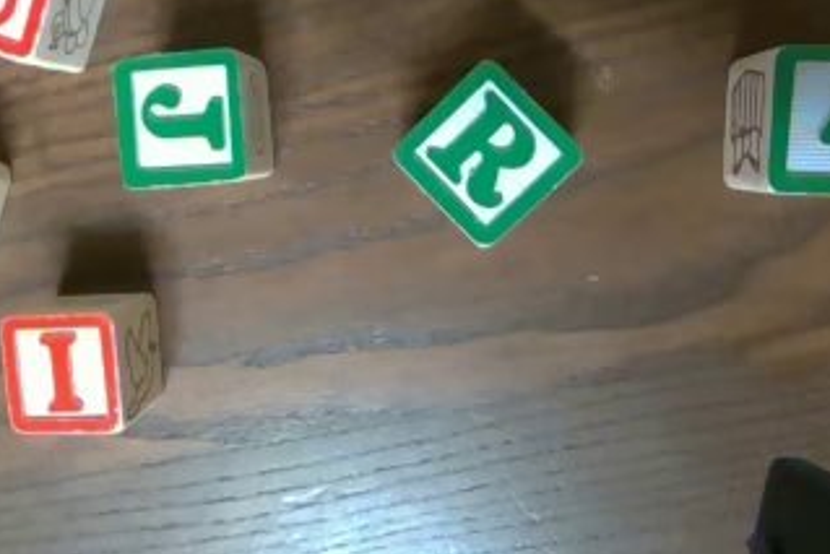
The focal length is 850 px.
Which horizontal direction in the frame leads the wooden cube near x=84, y=347 to the block near x=490, y=157?
=> Right
Is the block near x=490, y=157 too wide to fit between the fingers when they open to 0.07 metres?
=> Nope
To head to the block near x=490, y=157, should the wooden cube near x=84, y=347 move down or up in the image?
=> Up
Is the wooden cube near x=84, y=347 too wide to fit between the fingers when they open to 0.024 metres?
=> Yep
